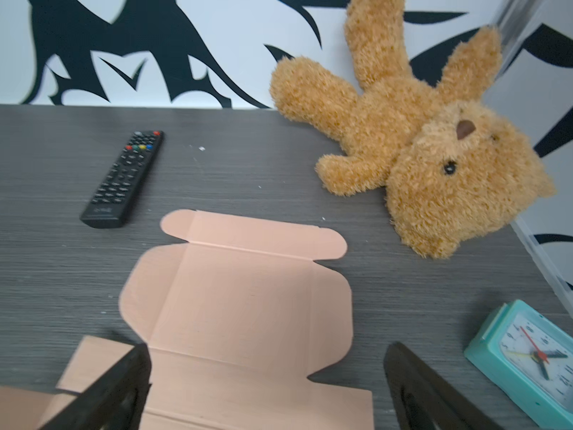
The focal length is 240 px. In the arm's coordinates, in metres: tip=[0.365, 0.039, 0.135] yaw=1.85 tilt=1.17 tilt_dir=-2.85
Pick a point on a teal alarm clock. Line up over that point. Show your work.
Teal alarm clock: pixel (537, 361)
Going straight down, the gripper lands at: (274, 393)
Offset right in the image ≈ 0.192 m
Offset up in the image ≈ 0.014 m
Image right, in the arm's axes = (cos(yaw), sin(yaw)) = (cos(1.85), sin(1.85)) = (-0.276, 0.961)
Image up, in the arm's axes = (-sin(yaw), cos(yaw)) = (-0.961, -0.276)
Move = offset right · image right + offset up · image up = 0.192 · (-0.276, 0.961) + 0.014 · (-0.961, -0.276) = (-0.066, 0.181) m
Target = tip + move = (0.365, 0.039) + (-0.066, 0.181) = (0.299, 0.220) m
Length of the move = √((-0.066)² + 0.181²) = 0.193 m
Lined up to begin with (within 0.02 m)? 0.193 ≥ 0.02, so no
